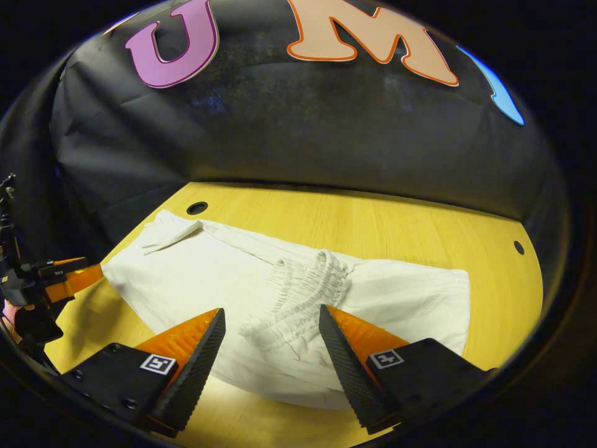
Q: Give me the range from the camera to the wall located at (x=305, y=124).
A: Roughly 0.357m from the viewpoint.
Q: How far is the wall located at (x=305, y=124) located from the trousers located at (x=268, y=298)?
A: That's roughly 0.359m.
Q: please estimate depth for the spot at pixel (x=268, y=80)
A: It's about 0.284m away.
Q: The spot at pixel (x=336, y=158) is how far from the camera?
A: Estimated at 0.407m.
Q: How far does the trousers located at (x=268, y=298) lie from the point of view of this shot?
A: Roughly 0.232m from the viewpoint.
